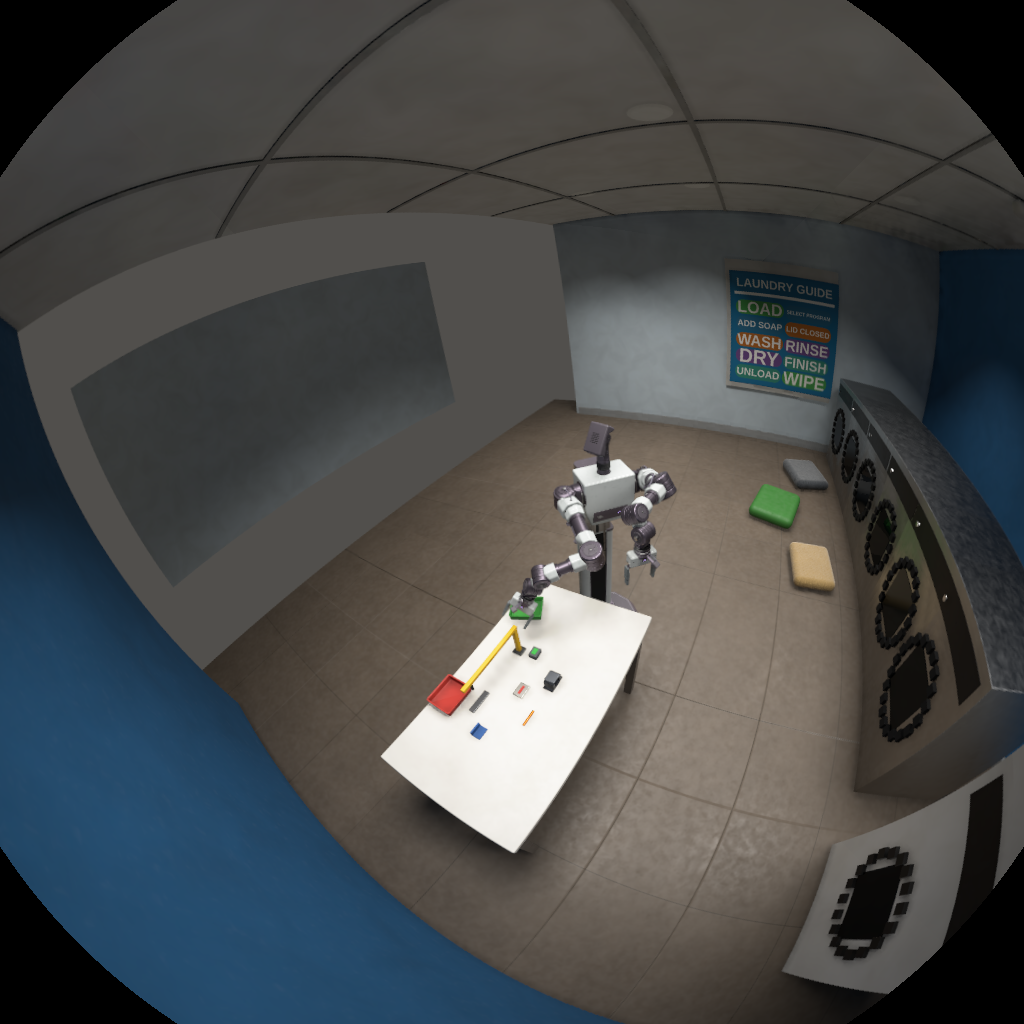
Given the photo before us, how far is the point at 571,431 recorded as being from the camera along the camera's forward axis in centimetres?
559.5

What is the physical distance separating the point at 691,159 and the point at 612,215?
274.0 centimetres

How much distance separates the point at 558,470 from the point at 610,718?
3199 mm

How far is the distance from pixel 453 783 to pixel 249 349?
5894 millimetres

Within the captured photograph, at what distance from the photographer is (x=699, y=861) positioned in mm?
1089

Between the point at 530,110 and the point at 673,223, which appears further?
the point at 673,223

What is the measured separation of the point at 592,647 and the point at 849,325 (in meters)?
5.188

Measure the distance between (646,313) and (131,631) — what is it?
6347mm

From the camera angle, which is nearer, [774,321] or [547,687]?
[547,687]

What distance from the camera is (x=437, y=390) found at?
7582 millimetres

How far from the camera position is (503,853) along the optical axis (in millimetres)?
1348

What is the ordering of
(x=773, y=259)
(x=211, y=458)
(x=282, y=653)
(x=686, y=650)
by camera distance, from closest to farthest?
(x=686, y=650) → (x=282, y=653) → (x=773, y=259) → (x=211, y=458)

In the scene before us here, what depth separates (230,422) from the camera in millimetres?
4220

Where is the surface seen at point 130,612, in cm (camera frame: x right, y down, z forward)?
(-222.5, 58.6, 126.0)

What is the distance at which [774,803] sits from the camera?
1.200 meters

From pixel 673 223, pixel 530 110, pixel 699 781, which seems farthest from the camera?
pixel 673 223

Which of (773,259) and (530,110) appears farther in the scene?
(773,259)

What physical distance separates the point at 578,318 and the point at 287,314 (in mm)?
4650

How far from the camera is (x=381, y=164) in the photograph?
56.52 inches

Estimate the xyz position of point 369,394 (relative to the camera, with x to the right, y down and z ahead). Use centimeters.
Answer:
(-262.6, -216.5, 621.7)

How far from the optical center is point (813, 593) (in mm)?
2284

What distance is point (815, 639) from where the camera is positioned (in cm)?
195.9

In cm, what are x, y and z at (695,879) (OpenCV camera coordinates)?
(91.7, 183.7, 100.9)
